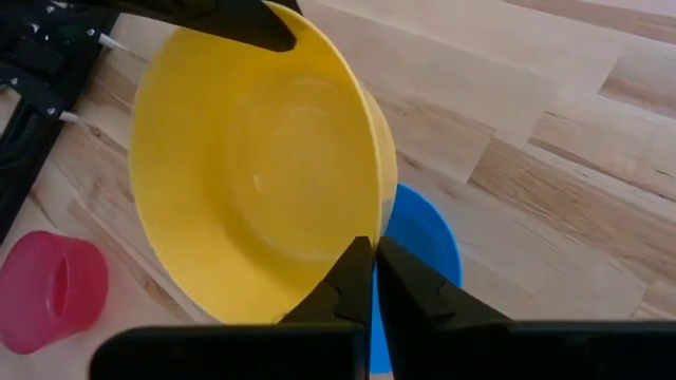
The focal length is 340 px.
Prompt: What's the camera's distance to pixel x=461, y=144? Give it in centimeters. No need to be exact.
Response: 25

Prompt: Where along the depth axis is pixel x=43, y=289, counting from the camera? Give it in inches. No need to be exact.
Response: 14

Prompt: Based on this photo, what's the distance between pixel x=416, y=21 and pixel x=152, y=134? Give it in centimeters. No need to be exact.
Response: 22

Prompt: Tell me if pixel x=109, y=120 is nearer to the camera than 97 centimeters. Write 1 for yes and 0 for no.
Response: 1

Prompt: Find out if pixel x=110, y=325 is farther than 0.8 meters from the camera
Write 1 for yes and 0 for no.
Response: 0

